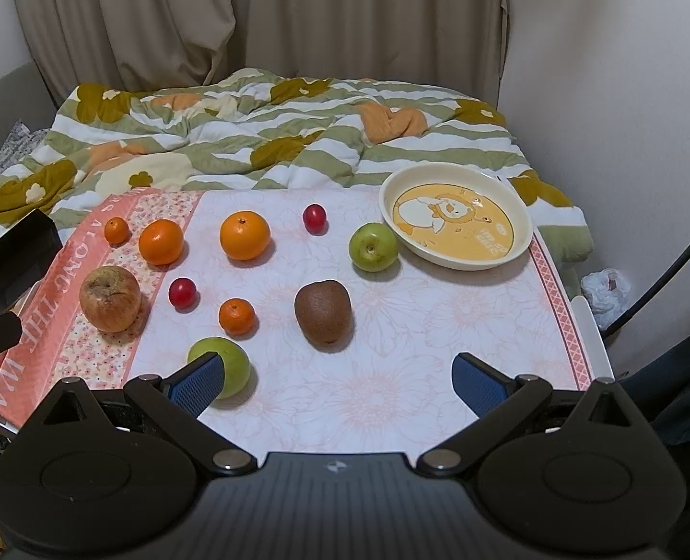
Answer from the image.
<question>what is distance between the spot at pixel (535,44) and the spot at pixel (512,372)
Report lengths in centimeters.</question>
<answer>119.9 cm</answer>
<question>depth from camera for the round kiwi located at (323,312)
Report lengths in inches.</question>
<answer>12.7 in</answer>
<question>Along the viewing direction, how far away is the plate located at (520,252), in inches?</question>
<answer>14.7 in</answer>
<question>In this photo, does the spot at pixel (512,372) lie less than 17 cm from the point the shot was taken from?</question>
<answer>No</answer>
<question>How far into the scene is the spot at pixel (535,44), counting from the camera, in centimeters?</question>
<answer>91.5 cm</answer>
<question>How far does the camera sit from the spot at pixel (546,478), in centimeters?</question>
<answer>4.7 cm</answer>
